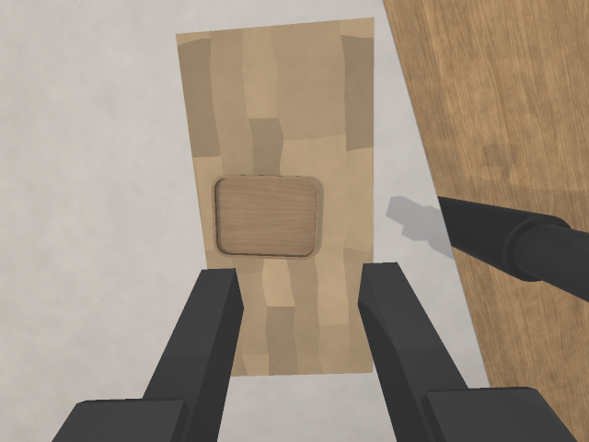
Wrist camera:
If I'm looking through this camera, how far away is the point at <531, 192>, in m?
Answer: ~0.957 m
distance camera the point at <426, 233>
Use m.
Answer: ~0.332 m
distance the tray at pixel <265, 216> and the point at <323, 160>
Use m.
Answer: ~0.107 m
